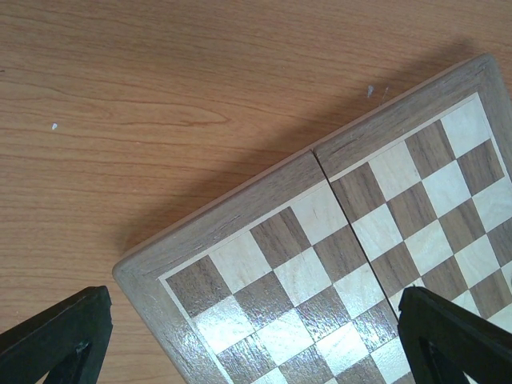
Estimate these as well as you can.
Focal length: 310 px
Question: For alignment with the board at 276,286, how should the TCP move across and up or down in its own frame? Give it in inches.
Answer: 0.5 right / 2.7 down

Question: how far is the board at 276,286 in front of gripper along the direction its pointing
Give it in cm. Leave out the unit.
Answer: 8.6

